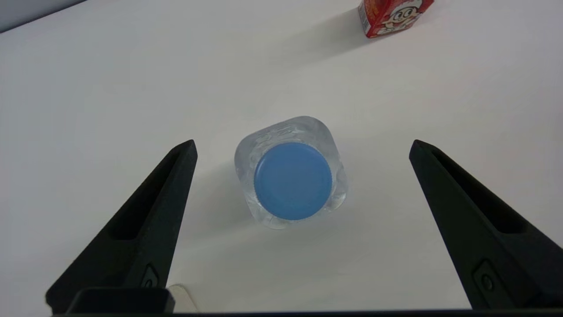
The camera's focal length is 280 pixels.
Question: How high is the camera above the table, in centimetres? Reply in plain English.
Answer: The camera is at 28.8 cm.

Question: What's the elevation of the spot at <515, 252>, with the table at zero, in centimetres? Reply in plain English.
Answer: Its height is 22.0 cm.

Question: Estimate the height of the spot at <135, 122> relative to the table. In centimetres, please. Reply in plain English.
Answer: Its height is 0.0 cm.

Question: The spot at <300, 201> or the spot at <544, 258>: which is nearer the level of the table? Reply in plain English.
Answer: The spot at <300, 201> is lower.

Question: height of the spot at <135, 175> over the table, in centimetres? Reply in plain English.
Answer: It's 0.0 cm up.

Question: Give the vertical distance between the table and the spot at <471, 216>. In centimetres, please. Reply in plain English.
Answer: It's 20.6 cm up.

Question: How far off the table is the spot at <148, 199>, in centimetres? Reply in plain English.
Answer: Its height is 20.0 cm.

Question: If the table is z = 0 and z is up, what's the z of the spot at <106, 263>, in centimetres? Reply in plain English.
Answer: It's 22.3 cm up.

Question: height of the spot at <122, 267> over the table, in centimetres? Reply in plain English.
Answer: It's 22.4 cm up.

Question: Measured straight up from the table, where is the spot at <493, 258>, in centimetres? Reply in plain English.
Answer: Its height is 21.5 cm.

